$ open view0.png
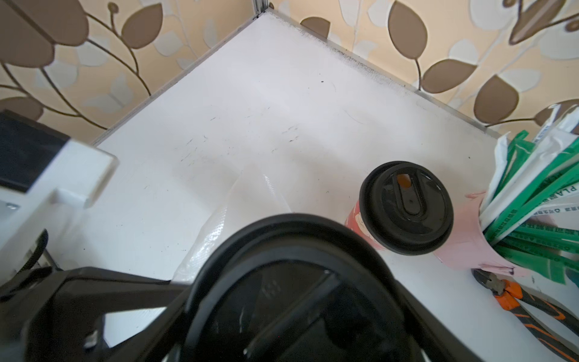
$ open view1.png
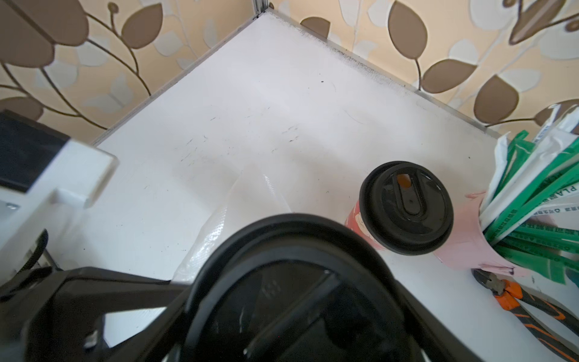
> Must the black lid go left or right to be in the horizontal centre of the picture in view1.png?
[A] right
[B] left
[B]
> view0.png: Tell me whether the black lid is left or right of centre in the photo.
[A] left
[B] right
[B]
